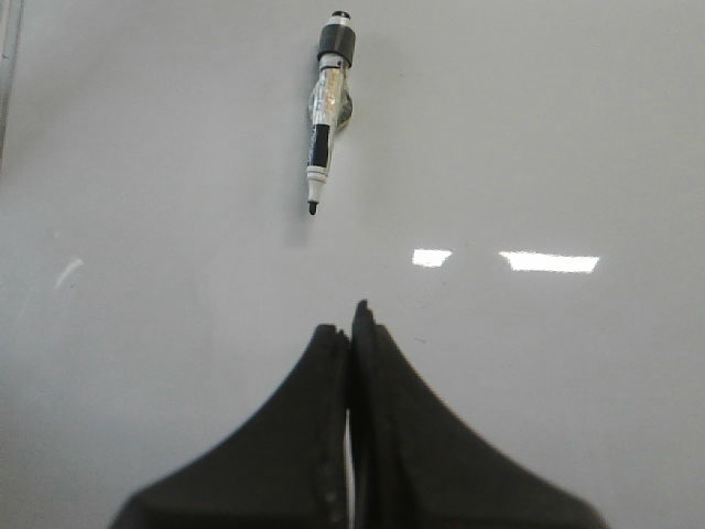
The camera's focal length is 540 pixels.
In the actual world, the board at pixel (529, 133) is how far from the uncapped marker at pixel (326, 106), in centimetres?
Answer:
13.9 cm
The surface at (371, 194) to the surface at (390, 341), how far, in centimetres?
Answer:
26.2 cm
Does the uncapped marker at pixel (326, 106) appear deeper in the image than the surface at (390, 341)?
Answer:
yes
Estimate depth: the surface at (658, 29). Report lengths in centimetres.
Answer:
37.1 cm
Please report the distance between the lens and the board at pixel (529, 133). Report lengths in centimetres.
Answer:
37.0 cm
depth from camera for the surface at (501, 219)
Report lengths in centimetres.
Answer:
36.5 cm
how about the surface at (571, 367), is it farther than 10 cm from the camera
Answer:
yes
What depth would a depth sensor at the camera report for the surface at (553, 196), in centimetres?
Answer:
36.5 cm
